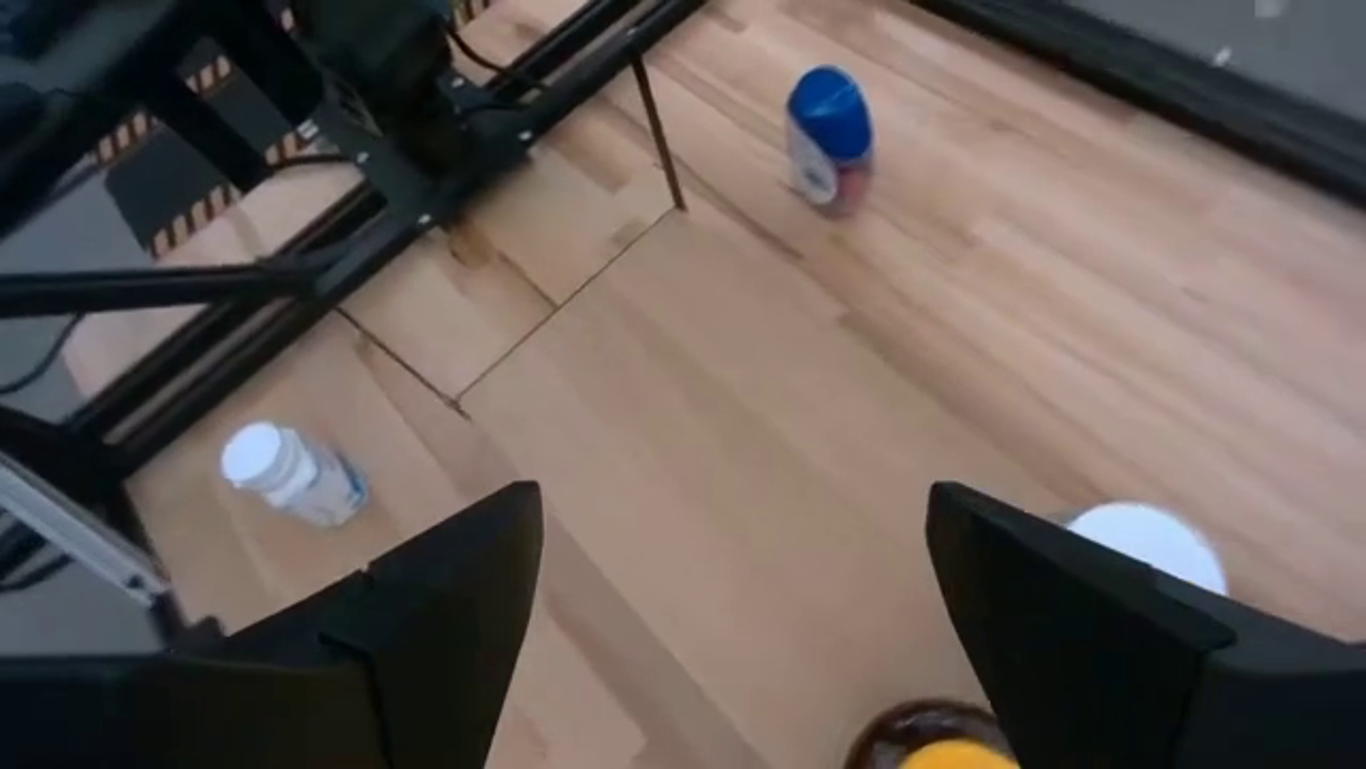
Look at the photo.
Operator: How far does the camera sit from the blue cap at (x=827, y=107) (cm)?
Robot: Approximately 42.6 centimetres.
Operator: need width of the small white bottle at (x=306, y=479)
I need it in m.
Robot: Approximately 0.043 metres.
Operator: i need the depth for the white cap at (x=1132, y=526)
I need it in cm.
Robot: Approximately 23.0 centimetres.
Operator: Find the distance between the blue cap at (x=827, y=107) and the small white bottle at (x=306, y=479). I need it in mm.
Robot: Approximately 392 millimetres.
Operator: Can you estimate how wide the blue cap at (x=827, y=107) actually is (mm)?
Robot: Approximately 40 millimetres.
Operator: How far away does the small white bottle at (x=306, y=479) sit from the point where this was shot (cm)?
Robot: Approximately 42.5 centimetres.
